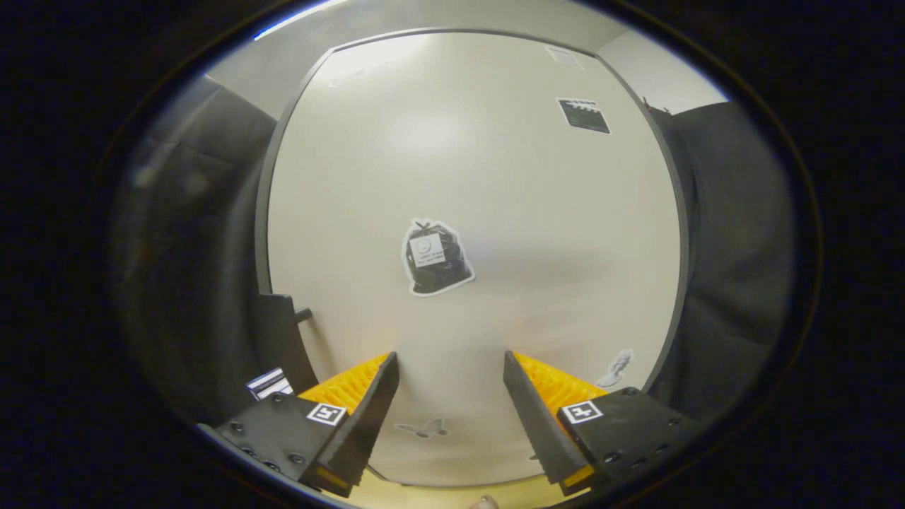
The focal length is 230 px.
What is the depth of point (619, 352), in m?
0.150
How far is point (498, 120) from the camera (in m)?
0.142
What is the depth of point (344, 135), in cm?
13.9
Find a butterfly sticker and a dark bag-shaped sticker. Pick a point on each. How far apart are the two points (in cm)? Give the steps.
Butterfly sticker: pixel (441, 432), depth ≈ 15.2 cm
Dark bag-shaped sticker: pixel (438, 267), depth ≈ 14.5 cm
Difference across the image ≈ 16.8 cm
Depth difference = 15.2 − 14.5 = 0.7 cm
Straight-line distance = √(difference across the image² + depth difference²) = √(16.8² + 0.7²) = 16.8 cm
